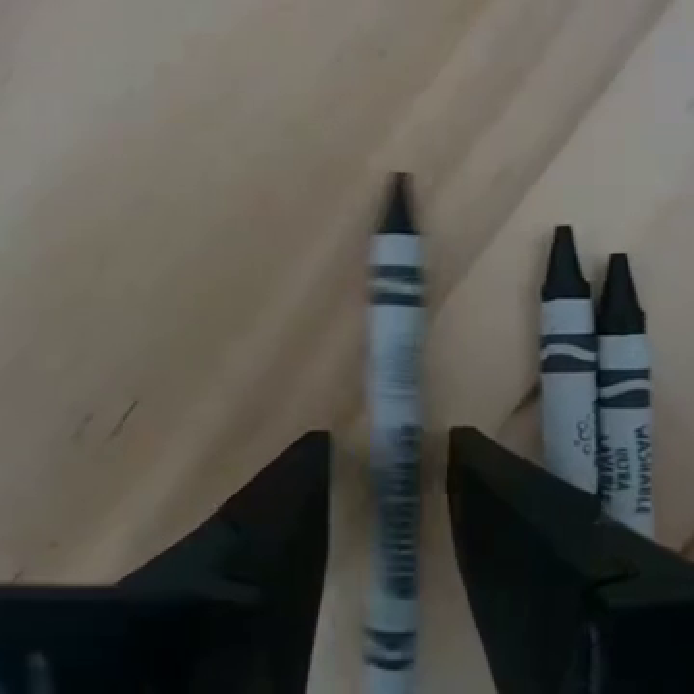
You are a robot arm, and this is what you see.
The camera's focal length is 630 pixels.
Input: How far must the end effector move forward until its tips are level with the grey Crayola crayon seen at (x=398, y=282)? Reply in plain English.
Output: 0.2 inches more.
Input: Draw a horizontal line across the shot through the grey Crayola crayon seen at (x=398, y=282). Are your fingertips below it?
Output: Yes.
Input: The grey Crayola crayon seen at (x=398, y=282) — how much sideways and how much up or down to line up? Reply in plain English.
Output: Shift it 0.0 inches to the left and 1.2 inches up.
